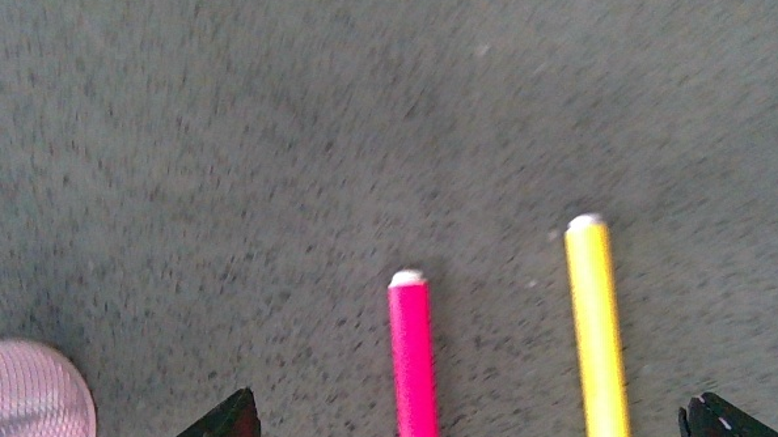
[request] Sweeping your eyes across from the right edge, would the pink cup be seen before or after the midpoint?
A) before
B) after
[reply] B)
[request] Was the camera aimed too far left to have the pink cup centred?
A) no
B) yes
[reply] A)
